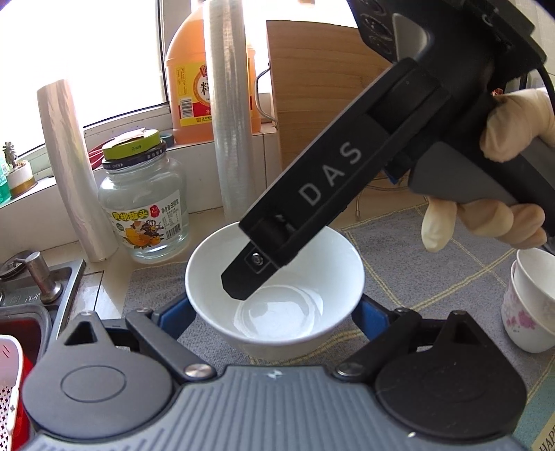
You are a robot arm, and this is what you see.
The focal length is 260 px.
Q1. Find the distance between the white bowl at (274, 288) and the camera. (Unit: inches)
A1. 7.2 inches

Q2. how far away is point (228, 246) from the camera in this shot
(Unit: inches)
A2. 6.8 inches

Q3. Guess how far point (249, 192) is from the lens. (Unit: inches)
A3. 12.9 inches

